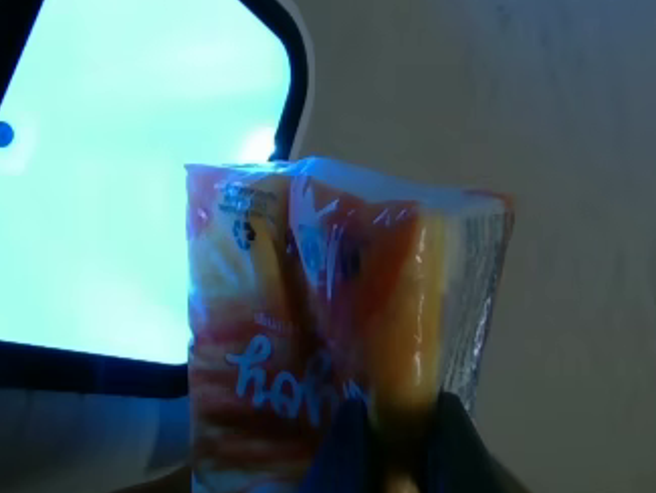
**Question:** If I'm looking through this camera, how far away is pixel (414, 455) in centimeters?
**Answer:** 8.1

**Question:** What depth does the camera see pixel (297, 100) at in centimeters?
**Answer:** 15.4

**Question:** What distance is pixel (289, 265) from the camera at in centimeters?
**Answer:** 9.4

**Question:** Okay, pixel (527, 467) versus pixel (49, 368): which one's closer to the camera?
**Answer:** pixel (49, 368)

